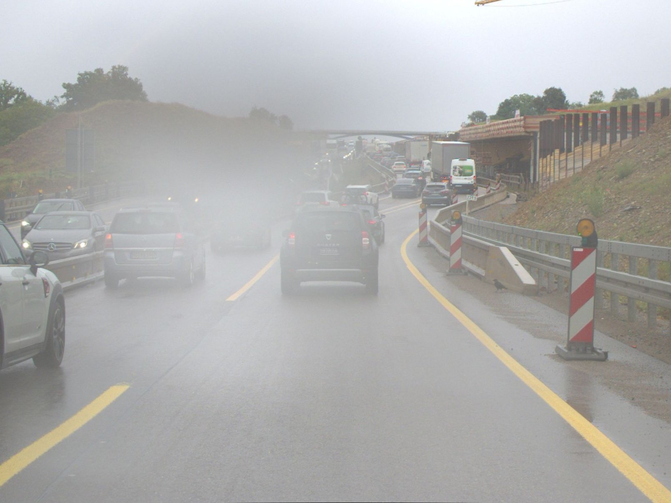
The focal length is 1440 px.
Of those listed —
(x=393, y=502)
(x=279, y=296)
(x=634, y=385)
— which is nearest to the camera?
(x=393, y=502)

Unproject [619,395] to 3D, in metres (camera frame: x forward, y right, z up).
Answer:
(15.26, 3.02, -1.52)

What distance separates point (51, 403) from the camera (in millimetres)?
10815

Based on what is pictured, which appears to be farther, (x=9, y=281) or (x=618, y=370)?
(x=618, y=370)

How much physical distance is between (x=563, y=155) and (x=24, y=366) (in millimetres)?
6916

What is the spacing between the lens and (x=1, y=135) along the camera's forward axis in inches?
422

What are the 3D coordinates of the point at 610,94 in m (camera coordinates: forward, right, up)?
(15.28, 2.93, 1.66)

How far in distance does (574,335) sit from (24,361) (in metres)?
6.75

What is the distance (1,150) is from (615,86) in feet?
23.3

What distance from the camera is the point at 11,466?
8.91 meters

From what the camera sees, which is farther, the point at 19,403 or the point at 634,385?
the point at 634,385

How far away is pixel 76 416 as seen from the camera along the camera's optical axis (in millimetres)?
10978

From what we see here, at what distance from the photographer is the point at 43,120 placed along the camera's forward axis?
10.8 m

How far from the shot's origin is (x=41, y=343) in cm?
1080

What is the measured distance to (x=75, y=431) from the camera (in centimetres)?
1054

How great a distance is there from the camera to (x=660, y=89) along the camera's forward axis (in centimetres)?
1515

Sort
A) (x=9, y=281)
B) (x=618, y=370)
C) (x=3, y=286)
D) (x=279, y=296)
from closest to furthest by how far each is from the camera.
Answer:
(x=9, y=281)
(x=3, y=286)
(x=618, y=370)
(x=279, y=296)

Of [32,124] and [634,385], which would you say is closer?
[32,124]

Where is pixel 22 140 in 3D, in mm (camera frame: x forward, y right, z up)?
(10783, -2343, 827)

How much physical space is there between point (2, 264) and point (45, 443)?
1.39 m

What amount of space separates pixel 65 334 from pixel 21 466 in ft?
6.95

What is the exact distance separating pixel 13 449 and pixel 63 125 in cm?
242

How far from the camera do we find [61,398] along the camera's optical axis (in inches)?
426
